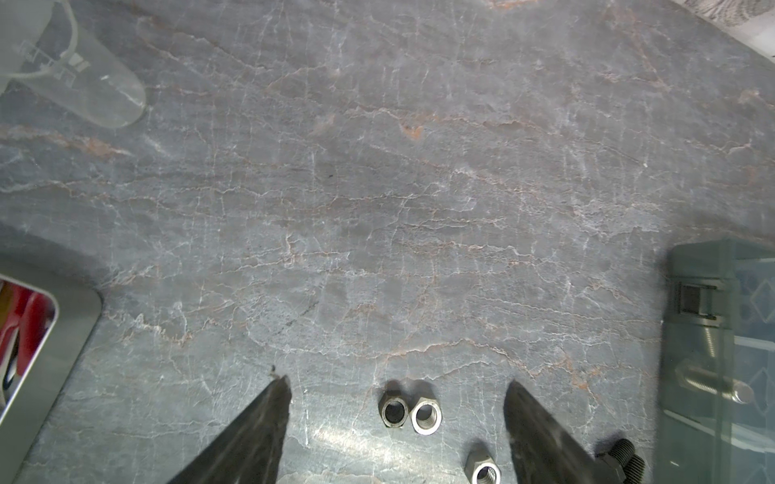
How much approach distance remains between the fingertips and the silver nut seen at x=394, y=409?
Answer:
Approximately 6.5 centimetres.
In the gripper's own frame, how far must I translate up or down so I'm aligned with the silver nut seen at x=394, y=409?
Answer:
Down: 11.0 centimetres.
